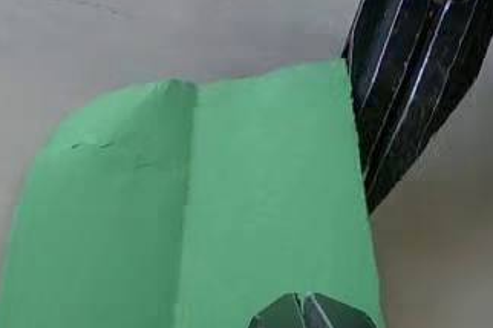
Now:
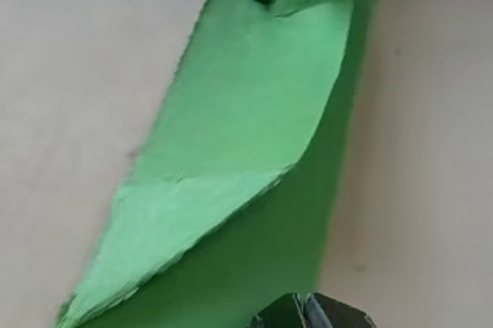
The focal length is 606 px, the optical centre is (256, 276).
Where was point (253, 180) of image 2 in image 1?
out of view
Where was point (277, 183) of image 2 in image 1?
out of view
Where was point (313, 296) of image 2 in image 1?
on the gripper
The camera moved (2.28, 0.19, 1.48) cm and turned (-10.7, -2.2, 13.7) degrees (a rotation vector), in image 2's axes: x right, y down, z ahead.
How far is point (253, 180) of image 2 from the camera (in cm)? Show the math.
Match in image 1: out of view, so can't triangulate
Estimated depth ≈ 10.9 cm
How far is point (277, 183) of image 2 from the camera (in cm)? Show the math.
Match in image 1: out of view, so can't triangulate
Estimated depth ≈ 11.1 cm
